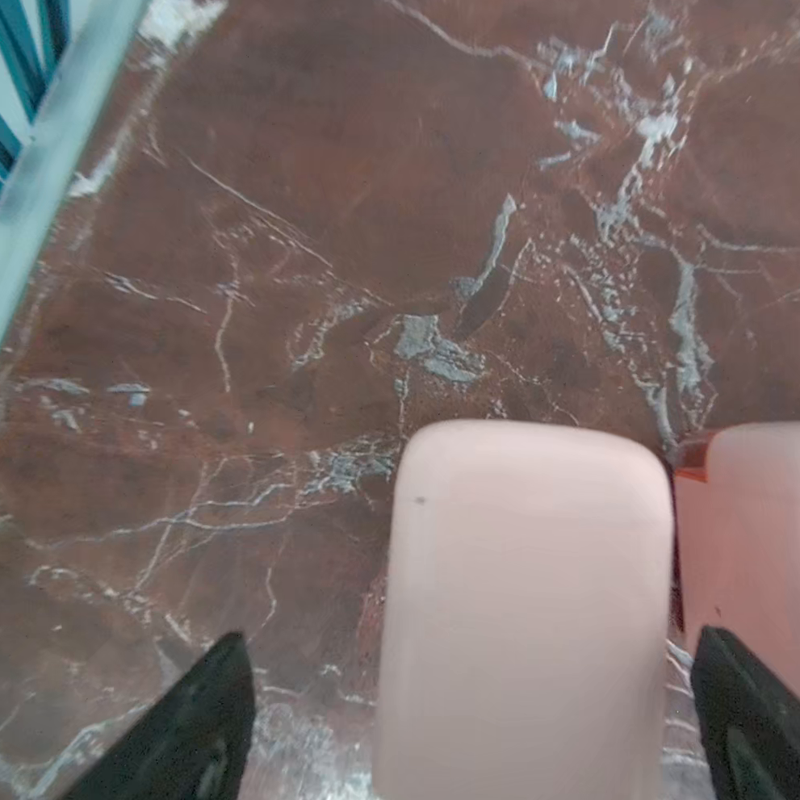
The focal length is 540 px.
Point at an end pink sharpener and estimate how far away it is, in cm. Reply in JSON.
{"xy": [524, 535], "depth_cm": 9.8}
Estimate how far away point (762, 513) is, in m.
0.12
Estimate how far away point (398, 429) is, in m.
0.18
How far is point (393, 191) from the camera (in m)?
0.19
